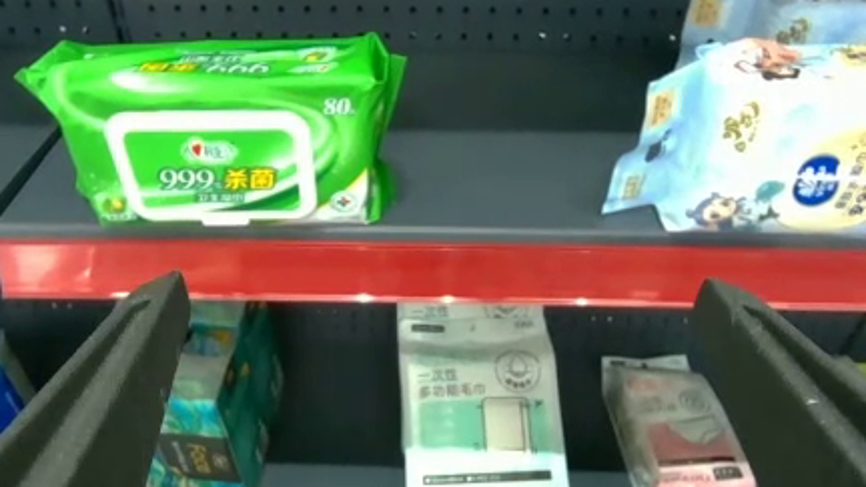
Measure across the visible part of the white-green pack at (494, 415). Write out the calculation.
True span ≈ 16.7 cm
Edge pixels: (404, 420), (560, 413)
Span in pixels = √((560 − 404)² + (420 − 413)²) = 156 px
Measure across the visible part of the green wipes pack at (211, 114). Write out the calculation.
True span ≈ 10.6 cm
Edge pixels: (211, 41), (213, 223)
Span in pixels = √((213 − 211)² + (223 − 41)²) = 182 px
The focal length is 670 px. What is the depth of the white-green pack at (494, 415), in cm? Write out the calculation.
Depth = focal length × true span ÷ span in pixels = 670 × 16.7 ÷ 156 = 71.7 cm
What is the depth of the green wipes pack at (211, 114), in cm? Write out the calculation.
Depth = focal length × true span ÷ span in pixels = 670 × 10.6 ÷ 182 = 39.0 cm
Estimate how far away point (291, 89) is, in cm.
35.7
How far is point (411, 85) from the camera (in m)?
0.582
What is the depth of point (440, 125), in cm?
52.9
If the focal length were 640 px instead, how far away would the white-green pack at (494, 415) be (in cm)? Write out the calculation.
Depth = focal length × true span ÷ span in pixels = 640 × 16.7 ÷ 156 = 68.5 cm
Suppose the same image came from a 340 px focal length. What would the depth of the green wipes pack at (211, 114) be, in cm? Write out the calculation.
Depth = focal length × true span ÷ span in pixels = 340 × 10.6 ÷ 182 = 19.8 cm
